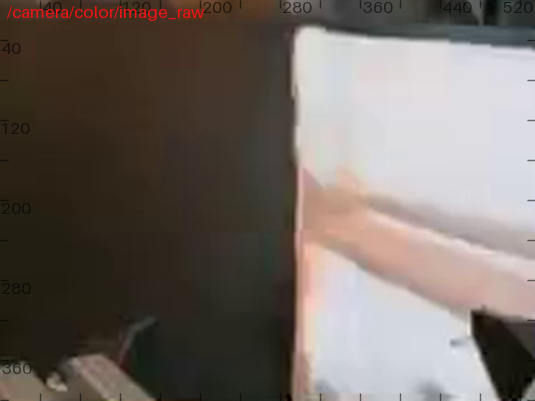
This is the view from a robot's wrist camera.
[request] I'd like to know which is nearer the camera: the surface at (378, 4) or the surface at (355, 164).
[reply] the surface at (355, 164)
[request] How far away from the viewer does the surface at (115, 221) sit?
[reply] 13 inches
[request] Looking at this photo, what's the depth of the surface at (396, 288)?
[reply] 12 inches
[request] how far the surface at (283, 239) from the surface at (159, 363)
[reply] 3 inches
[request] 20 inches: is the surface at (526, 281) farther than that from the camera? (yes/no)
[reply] no
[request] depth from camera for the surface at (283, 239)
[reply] 13 inches
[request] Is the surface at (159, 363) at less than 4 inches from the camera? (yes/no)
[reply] no
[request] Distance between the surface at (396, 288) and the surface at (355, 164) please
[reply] 3 inches
